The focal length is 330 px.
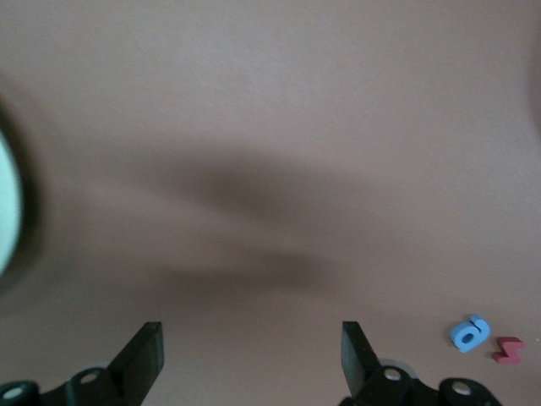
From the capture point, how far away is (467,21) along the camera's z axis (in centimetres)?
22.5

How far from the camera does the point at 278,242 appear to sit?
25.7 cm

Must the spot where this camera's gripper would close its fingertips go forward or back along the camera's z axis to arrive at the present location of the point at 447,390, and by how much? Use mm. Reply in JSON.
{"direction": "back", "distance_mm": 67}

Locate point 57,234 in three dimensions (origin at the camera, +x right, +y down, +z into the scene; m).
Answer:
(-0.159, 0.021, 0.240)

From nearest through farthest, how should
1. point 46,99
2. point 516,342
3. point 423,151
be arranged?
point 46,99, point 423,151, point 516,342

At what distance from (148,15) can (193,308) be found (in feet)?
0.701

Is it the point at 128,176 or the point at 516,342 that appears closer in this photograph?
the point at 128,176

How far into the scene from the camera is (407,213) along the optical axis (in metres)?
0.259

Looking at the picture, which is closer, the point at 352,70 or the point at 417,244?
the point at 352,70

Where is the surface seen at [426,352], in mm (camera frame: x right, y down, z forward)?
(140, 133, 296)

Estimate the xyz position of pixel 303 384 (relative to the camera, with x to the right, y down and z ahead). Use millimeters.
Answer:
(28, 161, 294)

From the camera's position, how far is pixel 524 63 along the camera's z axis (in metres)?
0.236

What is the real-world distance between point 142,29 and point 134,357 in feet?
0.643

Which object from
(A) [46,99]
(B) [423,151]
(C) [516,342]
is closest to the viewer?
(A) [46,99]

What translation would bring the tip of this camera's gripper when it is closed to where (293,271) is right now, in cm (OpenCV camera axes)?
(2.7, -1.0, 10.0)

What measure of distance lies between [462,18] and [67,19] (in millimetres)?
263

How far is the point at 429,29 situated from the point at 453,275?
7.65 inches

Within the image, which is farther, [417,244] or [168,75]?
[417,244]

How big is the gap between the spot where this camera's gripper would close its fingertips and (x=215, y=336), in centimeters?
12.5

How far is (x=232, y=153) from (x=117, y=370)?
0.515 ft

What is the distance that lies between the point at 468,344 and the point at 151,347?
27.8 centimetres

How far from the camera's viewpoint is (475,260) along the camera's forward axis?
276 millimetres

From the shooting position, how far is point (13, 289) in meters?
0.248

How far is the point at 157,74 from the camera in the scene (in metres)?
0.218

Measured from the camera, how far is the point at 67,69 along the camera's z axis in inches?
8.38

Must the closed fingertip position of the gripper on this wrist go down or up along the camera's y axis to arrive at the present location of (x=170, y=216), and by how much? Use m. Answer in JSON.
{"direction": "up", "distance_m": 0.055}

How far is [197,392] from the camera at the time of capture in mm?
287
